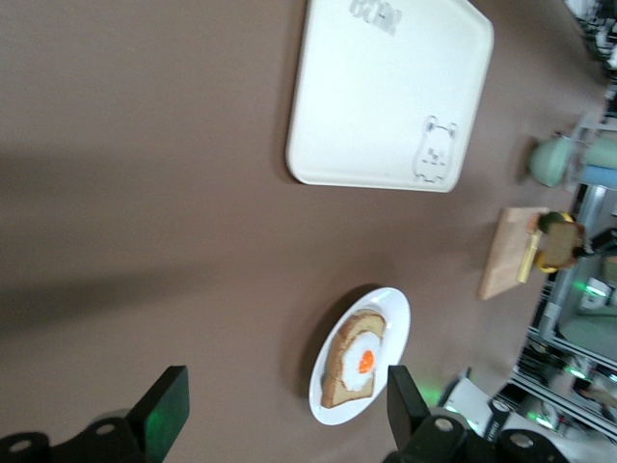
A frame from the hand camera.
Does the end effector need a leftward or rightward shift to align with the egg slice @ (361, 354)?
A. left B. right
B
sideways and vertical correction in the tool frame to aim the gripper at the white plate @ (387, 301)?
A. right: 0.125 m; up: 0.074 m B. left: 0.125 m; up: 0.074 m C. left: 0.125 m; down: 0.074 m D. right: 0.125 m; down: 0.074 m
D
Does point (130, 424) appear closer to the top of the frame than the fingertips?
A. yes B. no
B
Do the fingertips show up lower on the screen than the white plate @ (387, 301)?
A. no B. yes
B
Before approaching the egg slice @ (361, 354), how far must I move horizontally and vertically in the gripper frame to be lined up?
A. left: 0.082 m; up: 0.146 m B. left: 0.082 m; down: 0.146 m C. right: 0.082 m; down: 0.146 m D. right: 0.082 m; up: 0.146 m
C
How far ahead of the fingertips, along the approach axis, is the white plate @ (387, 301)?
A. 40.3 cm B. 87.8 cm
A
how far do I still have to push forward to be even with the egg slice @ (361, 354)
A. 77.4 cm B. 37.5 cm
B
